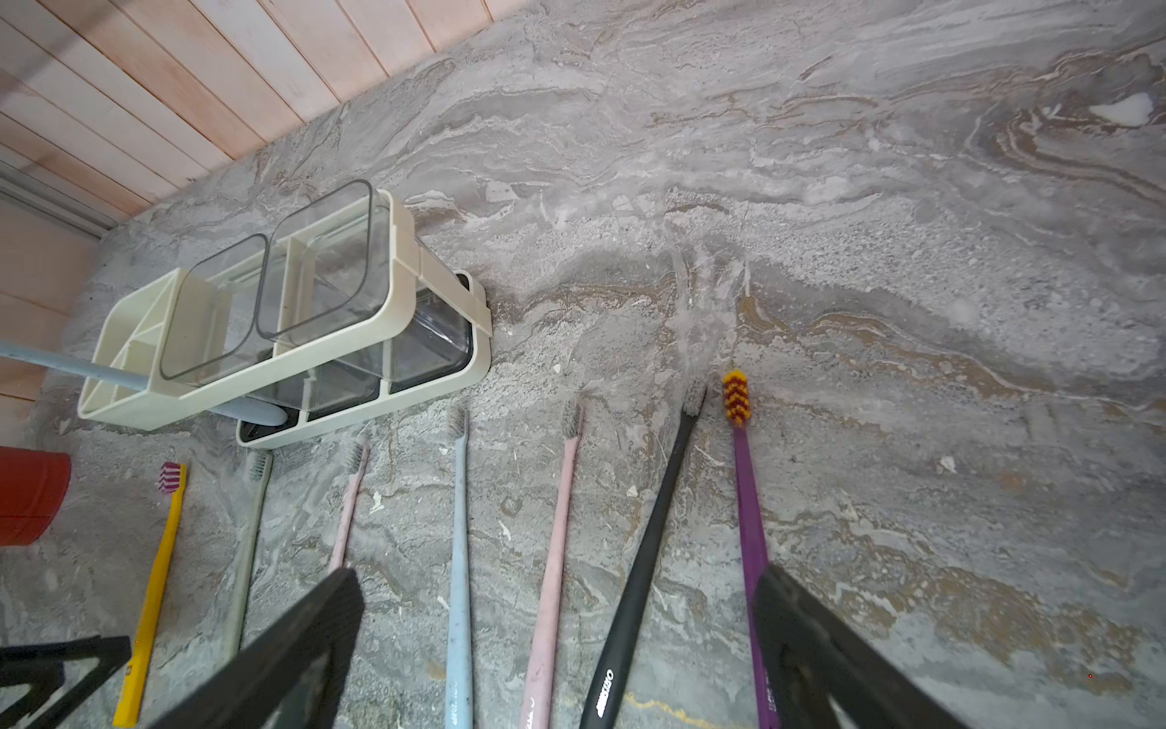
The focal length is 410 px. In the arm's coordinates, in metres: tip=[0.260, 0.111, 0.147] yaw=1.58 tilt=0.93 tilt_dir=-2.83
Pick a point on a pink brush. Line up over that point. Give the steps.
Pink brush: at (540, 669)
Where the gripper would land: (661, 566)
Offset right in the picture: about -0.064 m
Offset up in the picture: about -0.046 m
Picture right, in the arm's axes = (cos(yaw), sin(yaw)) = (cos(1.58), sin(1.58)) = (-0.009, 1.000)
Picture up, in the arm's axes = (-sin(yaw), cos(yaw)) = (-1.000, -0.009)
Move = offset right * picture right + offset up * picture up = -0.064 * (-0.009, 1.000) + (-0.046) * (-1.000, -0.009) = (0.047, -0.064) m
Target = tip + move = (0.260, 0.111) + (0.047, -0.064) = (0.307, 0.047) m
Length of the move = sqrt(0.047^2 + (-0.064)^2) = 0.079 m
Already lined up (within 0.02 m)? 0.079 >= 0.02, so no
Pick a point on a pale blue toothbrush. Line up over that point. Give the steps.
Pale blue toothbrush: at (459, 649)
Where the gripper would land: (661, 566)
Offset right in the picture: about -0.114 m
Offset up in the picture: about -0.042 m
Picture right, in the arm's axes = (cos(yaw), sin(yaw)) = (cos(1.58), sin(1.58)) = (-0.009, 1.000)
Picture up, in the arm's axes = (-sin(yaw), cos(yaw)) = (-1.000, -0.009)
Move = offset right * picture right + offset up * picture up = -0.114 * (-0.009, 1.000) + (-0.042) * (-1.000, -0.009) = (0.043, -0.114) m
Target = tip + move = (0.260, 0.111) + (0.043, -0.114) = (0.303, -0.003) m
Length of the move = sqrt(0.043^2 + (-0.114)^2) = 0.122 m
Already lined up (within 0.02 m)? 0.122 >= 0.02, so no
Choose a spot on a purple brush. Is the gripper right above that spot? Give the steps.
Purple brush: at (750, 522)
Where the gripper would land: (661, 566)
Offset right in the picture: about 0.047 m
Offset up in the picture: about 0.020 m
Picture right, in the arm's axes = (cos(yaw), sin(yaw)) = (cos(1.58), sin(1.58)) = (-0.009, 1.000)
Picture up, in the arm's axes = (-sin(yaw), cos(yaw)) = (-1.000, -0.009)
Move = offset right * picture right + offset up * picture up = 0.047 * (-0.009, 1.000) + 0.020 * (-1.000, -0.009) = (-0.020, 0.047) m
Target = tip + move = (0.260, 0.111) + (-0.020, 0.047) = (0.240, 0.158) m
Length of the move = sqrt((-0.020)^2 + 0.047^2) = 0.051 m
Lined up (within 0.02 m)? 0.051 >= 0.02, so no
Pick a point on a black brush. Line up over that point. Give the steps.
Black brush: at (605, 694)
Where the gripper would land: (661, 566)
Offset right in the picture: about -0.030 m
Offset up in the picture: about -0.054 m
Picture right, in the arm's axes = (cos(yaw), sin(yaw)) = (cos(1.58), sin(1.58)) = (-0.009, 1.000)
Picture up, in the arm's axes = (-sin(yaw), cos(yaw)) = (-1.000, -0.009)
Move = offset right * picture right + offset up * picture up = -0.030 * (-0.009, 1.000) + (-0.054) * (-1.000, -0.009) = (0.054, -0.030) m
Target = tip + move = (0.260, 0.111) + (0.054, -0.030) = (0.314, 0.081) m
Length of the move = sqrt(0.054^2 + (-0.030)^2) = 0.062 m
Already lined up (within 0.02 m)? 0.062 >= 0.02, so no
